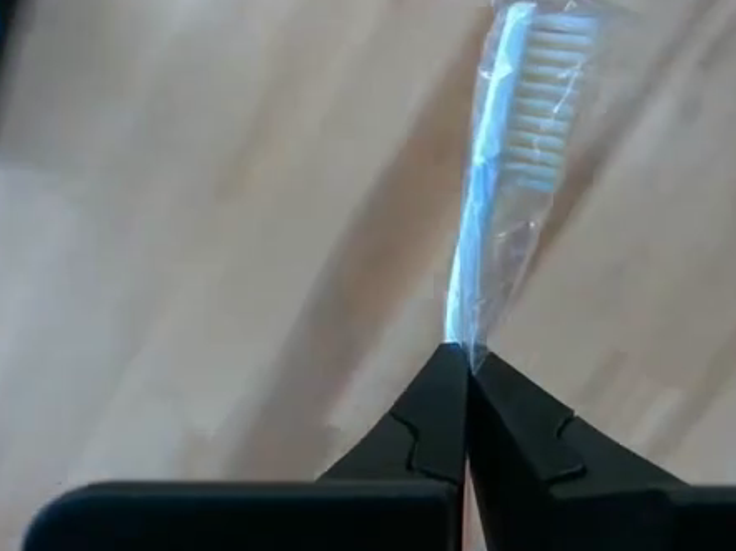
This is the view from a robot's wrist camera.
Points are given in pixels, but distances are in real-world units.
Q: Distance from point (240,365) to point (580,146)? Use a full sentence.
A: distance from point (580,146) to point (240,365) is roughly 8 inches
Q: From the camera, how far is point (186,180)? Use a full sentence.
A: The camera sees point (186,180) at a depth of 12 inches.
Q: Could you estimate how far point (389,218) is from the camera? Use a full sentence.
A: Point (389,218) has a depth from the camera of 10 inches.
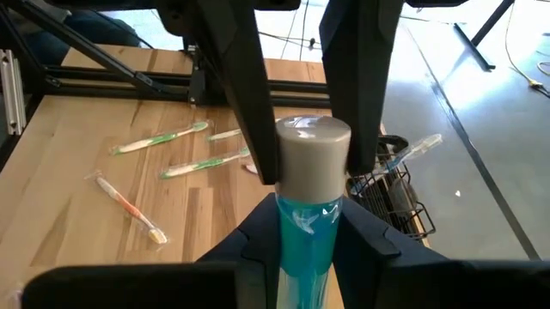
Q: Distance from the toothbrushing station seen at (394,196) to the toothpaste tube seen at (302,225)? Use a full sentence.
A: distance from the toothpaste tube seen at (302,225) to the toothbrushing station seen at (394,196) is roughly 19 inches
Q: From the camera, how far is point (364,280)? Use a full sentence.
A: The camera sees point (364,280) at a depth of 3 inches.
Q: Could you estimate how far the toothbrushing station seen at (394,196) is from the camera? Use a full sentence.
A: The toothbrushing station seen at (394,196) has a depth from the camera of 20 inches.
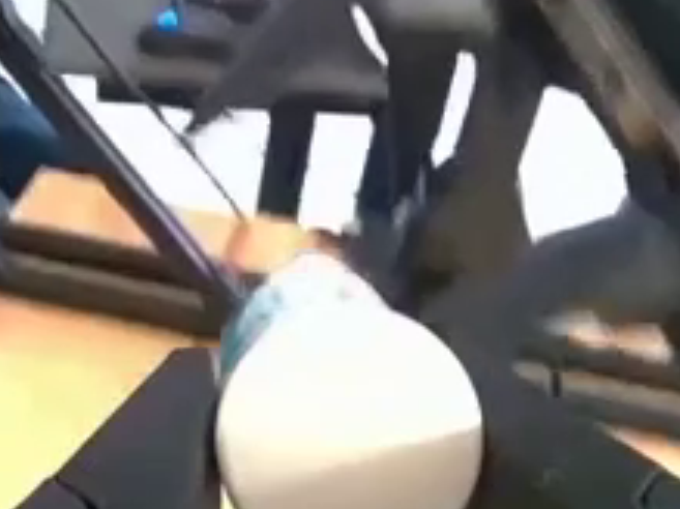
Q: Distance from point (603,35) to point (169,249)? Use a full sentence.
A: distance from point (169,249) to point (603,35) is roughly 22 inches
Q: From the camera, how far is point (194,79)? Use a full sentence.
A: The camera sees point (194,79) at a depth of 39 inches.
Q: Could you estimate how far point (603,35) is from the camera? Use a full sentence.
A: Point (603,35) has a depth from the camera of 8 inches.
